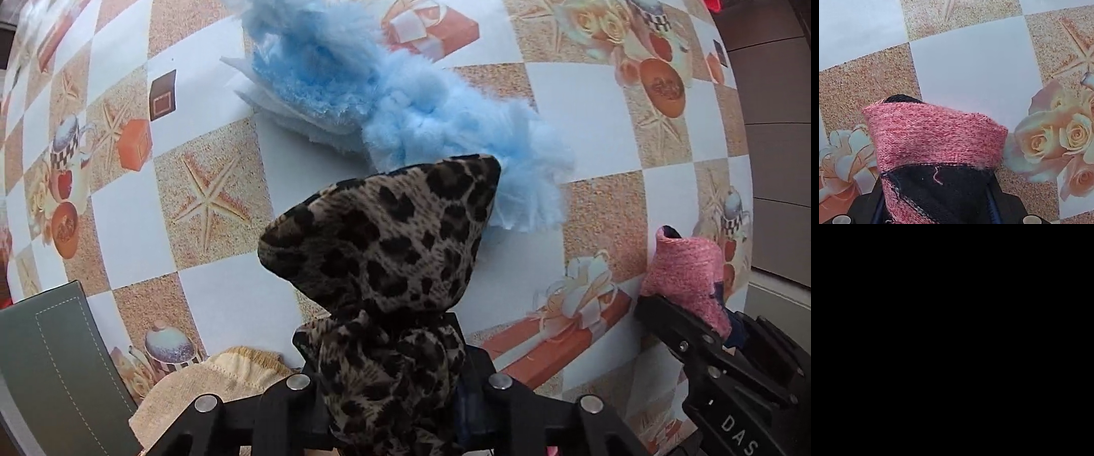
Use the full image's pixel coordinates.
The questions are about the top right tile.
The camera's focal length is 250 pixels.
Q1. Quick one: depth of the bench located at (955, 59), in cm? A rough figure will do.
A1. 13cm

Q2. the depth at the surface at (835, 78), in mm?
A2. 139mm

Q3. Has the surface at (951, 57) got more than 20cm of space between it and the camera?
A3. no

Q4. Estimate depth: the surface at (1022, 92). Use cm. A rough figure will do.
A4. 13cm

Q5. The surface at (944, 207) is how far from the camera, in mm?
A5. 82mm

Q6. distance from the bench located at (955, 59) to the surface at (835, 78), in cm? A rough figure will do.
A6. 7cm

